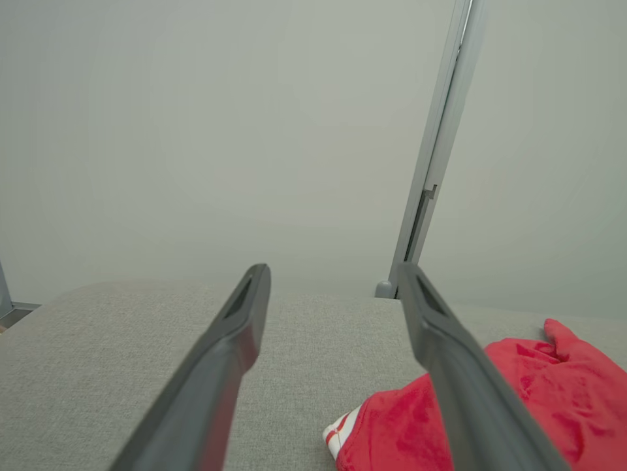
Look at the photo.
**Question:** Depth to the spot at pixel (548, 124), please.
A) 31.7 cm
B) 67.5 cm
**Answer:** B

**Question:** Depth to the spot at pixel (475, 19), please.
A) 224.8 cm
B) 94.9 cm
C) 146.1 cm
D) 61.7 cm
**Answer:** D

**Question:** Depth to the spot at pixel (454, 78), please.
A) 65.7 cm
B) 18.8 cm
C) 35.2 cm
D) 10.1 cm
**Answer:** A

**Question:** Depth to the spot at pixel (322, 28), please.
A) 63.2 cm
B) 29.7 cm
**Answer:** A

